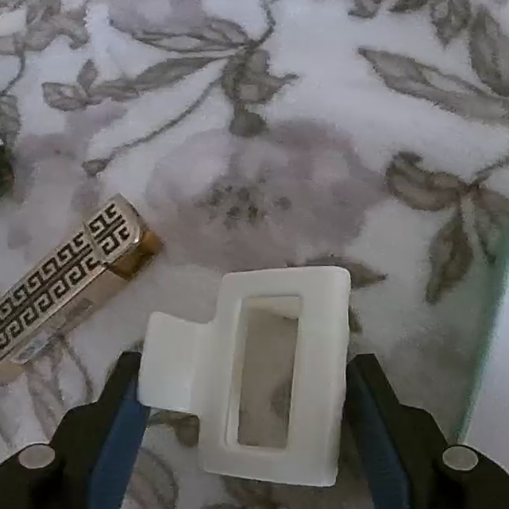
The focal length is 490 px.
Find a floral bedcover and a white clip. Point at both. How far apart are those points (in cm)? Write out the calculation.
Floral bedcover: at (341, 47), depth ≈ 16.6 cm
White clip: at (191, 365), depth ≈ 11.3 cm
Difference in the image plane ≈ 11.0 cm
Depth difference = 16.6 - 11.3 = 5.3 cm
Straight-line distance = √(difference in the image plane² + depth difference²) = √(11.0² + 5.3²) = 12.2 cm
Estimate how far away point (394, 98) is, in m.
0.154
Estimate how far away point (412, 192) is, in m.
0.143
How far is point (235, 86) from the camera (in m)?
0.174
